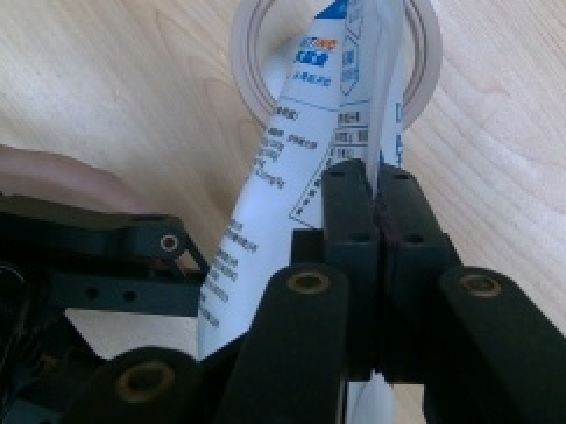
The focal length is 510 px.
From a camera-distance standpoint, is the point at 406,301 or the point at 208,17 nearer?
the point at 406,301

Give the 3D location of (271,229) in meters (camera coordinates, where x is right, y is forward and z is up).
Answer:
(-0.003, 0.142, -0.005)

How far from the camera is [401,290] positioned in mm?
82

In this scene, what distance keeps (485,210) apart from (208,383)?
0.24 metres

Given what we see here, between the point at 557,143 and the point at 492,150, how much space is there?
0.125 feet

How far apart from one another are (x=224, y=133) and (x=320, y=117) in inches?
5.58

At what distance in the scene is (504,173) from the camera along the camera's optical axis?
0.27 metres

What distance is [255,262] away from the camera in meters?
0.14

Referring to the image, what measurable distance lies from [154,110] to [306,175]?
0.17m

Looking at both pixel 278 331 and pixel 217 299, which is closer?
pixel 278 331

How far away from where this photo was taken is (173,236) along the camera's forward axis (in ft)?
0.50

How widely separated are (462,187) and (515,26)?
9.6 cm

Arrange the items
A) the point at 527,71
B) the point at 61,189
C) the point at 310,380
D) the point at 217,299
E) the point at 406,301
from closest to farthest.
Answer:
the point at 310,380 → the point at 406,301 → the point at 217,299 → the point at 61,189 → the point at 527,71

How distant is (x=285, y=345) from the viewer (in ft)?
0.20

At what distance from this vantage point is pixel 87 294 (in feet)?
0.49

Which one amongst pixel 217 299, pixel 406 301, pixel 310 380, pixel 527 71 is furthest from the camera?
pixel 527 71

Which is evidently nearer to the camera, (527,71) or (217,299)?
(217,299)

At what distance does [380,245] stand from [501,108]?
225 mm

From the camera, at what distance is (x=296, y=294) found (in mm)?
72

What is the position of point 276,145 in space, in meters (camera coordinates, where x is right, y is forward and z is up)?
(-0.002, 0.153, 0.020)

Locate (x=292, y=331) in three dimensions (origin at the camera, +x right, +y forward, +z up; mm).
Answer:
(1, 65, -15)

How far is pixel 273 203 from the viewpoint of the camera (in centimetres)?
14.5

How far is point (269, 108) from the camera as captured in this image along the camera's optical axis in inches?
7.27
